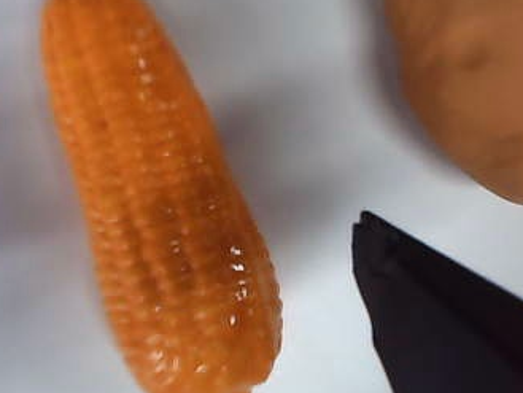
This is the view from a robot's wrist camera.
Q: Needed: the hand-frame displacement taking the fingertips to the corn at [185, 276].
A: right 5 mm, down 38 mm, forward 44 mm
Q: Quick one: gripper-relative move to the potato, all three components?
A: right 92 mm, up 24 mm, forward 73 mm
